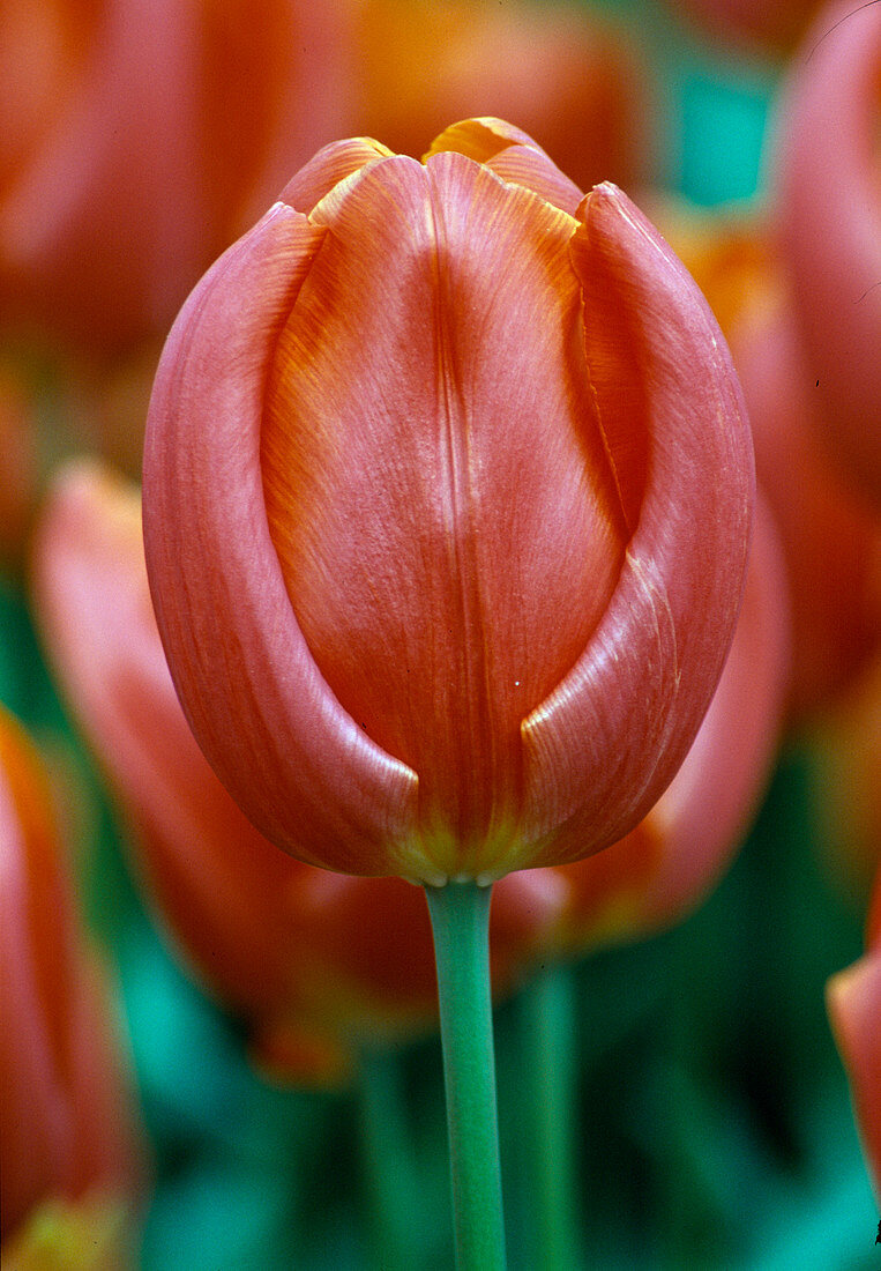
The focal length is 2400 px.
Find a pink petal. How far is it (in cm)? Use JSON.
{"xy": [441, 478], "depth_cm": 19.9}
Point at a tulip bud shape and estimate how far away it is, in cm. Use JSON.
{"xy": [443, 513], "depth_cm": 19.9}
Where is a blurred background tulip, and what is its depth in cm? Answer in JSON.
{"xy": [211, 850], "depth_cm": 26.7}
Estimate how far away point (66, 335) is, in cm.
37.3
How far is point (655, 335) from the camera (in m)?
0.198
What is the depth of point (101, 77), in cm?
34.3
